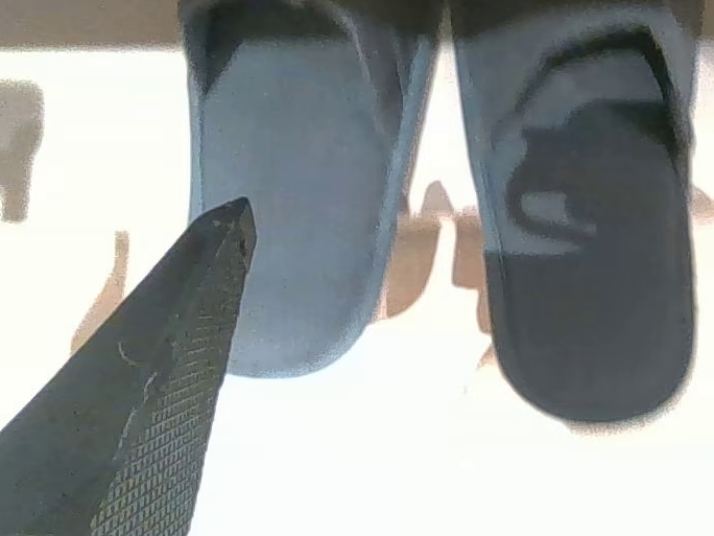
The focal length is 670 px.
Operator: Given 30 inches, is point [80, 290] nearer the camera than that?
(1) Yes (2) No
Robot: 1
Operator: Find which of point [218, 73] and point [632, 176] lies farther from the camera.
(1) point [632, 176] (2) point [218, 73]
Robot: 2
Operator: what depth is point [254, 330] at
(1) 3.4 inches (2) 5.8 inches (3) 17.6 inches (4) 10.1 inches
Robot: 4
